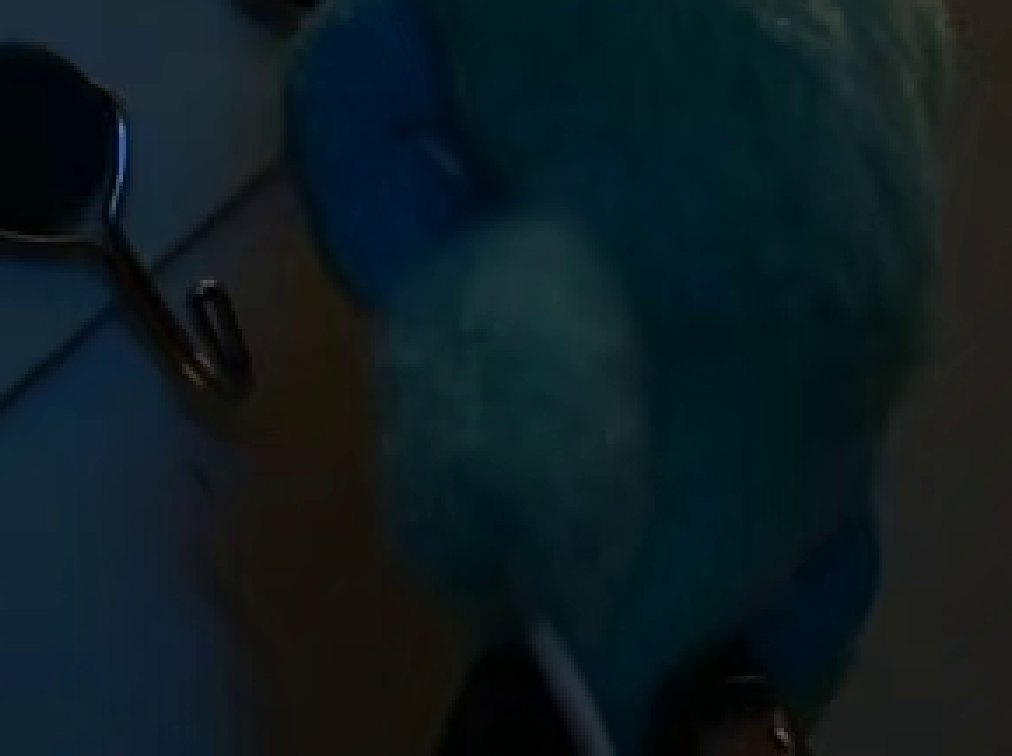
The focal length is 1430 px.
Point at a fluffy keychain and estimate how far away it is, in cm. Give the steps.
Position in the image: (621, 75)
Endpoints: (298, 175), (934, 226)
Apparent size = sqrt((934 - 298)**2 + (226 - 175)**2) = 638 px
True size ~ 4.5 cm
Distance from the camera = focal length * true size / apparent size = 1430 * 4.5 / 638 = 10.1 cm
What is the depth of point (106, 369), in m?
0.176
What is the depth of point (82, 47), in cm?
17.4
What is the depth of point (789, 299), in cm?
9.6
